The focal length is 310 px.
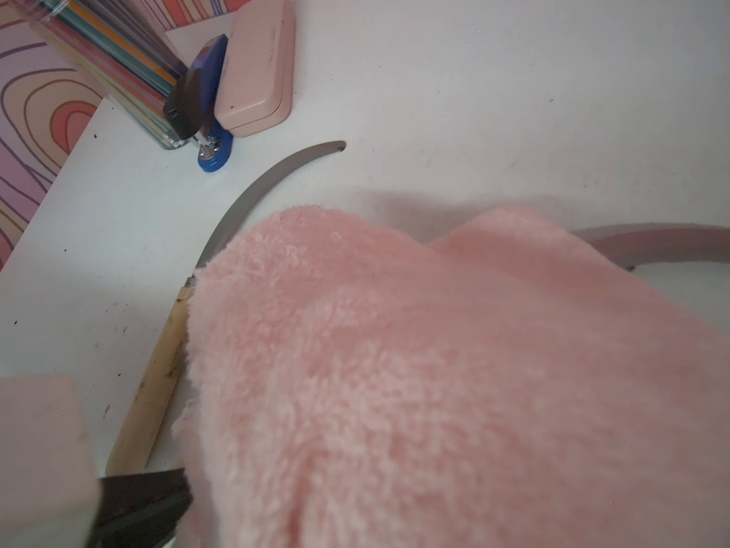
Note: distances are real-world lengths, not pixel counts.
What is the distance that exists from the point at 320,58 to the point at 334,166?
0.13m

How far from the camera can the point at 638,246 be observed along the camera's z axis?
6.55 inches

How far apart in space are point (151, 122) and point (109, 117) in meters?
0.20

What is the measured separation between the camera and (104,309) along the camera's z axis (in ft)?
0.88

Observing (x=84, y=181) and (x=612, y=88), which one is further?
(x=84, y=181)

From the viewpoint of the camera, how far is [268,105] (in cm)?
26.6

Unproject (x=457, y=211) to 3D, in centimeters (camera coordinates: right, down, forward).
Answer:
(5.7, -3.7, 20.5)

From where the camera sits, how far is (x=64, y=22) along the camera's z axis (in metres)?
0.21

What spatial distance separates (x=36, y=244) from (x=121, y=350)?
0.862 ft

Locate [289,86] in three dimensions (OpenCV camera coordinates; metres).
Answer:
(-0.075, -0.170, 0.291)

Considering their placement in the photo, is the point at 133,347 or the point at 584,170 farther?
the point at 133,347

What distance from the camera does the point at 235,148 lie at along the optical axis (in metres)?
0.29

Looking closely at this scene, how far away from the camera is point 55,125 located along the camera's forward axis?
17.06 inches

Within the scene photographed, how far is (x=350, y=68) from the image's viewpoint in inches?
11.18

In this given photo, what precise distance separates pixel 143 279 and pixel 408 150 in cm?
26.2

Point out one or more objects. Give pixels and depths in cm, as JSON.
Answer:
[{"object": "grey blade", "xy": [681, 242], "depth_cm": 16.4}]

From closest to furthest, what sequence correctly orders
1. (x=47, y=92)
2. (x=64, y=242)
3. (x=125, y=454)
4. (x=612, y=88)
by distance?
(x=125, y=454)
(x=612, y=88)
(x=64, y=242)
(x=47, y=92)

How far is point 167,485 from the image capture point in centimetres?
10.8
